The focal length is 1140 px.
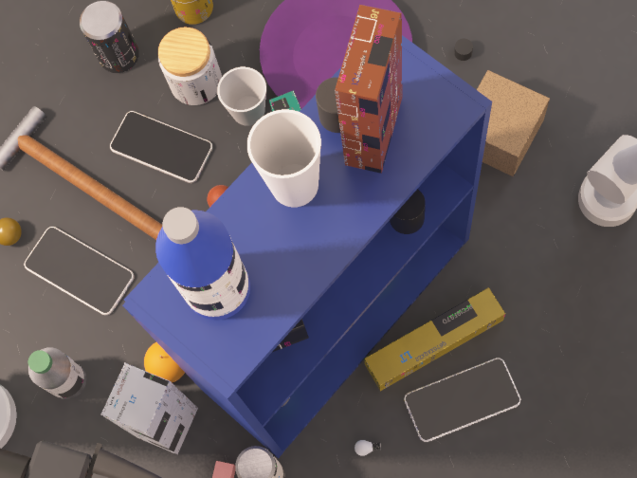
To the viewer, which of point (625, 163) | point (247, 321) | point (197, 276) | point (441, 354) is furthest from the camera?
point (441, 354)

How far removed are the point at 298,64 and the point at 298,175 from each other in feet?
2.398

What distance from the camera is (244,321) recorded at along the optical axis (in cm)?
118.0

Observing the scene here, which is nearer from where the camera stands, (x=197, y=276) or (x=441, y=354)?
(x=197, y=276)

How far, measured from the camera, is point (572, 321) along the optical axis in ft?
5.407

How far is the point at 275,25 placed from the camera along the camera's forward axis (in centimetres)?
181.0

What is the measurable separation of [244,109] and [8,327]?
0.492 metres

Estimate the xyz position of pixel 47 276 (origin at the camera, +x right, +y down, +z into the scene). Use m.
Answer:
(-0.410, 0.057, 1.720)

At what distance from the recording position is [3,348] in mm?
1698

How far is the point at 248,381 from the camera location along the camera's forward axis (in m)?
1.402

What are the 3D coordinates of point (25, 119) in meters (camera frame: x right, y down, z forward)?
(-0.461, -0.189, 1.785)

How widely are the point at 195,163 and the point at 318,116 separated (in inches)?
21.55

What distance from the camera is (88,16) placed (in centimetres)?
172.3

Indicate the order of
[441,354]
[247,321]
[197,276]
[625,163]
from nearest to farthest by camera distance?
[197,276] → [247,321] → [625,163] → [441,354]

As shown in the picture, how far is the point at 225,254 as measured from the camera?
1045 mm

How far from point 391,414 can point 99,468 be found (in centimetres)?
51.3

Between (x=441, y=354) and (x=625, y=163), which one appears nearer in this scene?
(x=625, y=163)

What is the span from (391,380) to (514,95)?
1.501 feet

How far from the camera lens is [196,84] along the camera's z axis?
1.728 metres

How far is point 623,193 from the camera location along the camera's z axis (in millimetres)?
1550

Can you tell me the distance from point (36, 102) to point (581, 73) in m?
0.864

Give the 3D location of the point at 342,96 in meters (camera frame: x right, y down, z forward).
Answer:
(0.022, -0.133, 1.055)
